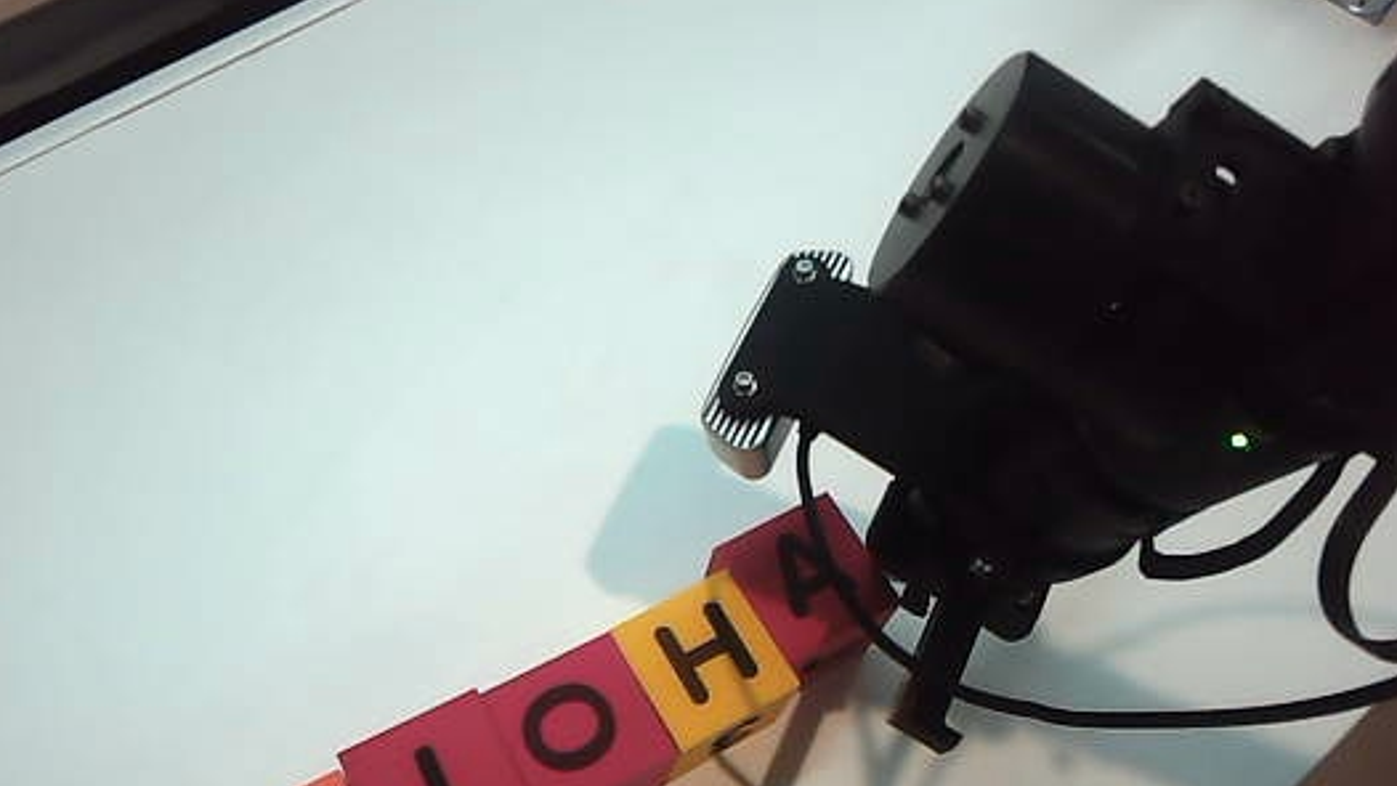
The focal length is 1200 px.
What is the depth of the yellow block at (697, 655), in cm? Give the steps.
True size ≈ 5.4 cm
Opposite edges: (668, 601), (742, 737)
Size in the image = √((742 - 668)² + (737 - 601)²) = 155 px
Depth = focal length × true size / size in the image = 1200 × 5.4 / 155 = 41.8 cm
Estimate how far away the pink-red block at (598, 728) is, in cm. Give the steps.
True size ≈ 4.9 cm
Opposite edges: (520, 768), (648, 704)
Size in the image = √((648 - 520)² + (768 - 704)²) = 143 px
Depth = focal length × true size / size in the image = 1200 × 4.9 / 143 = 41.1 cm
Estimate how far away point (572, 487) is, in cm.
50.2
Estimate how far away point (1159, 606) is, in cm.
50.1
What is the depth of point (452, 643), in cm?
46.9
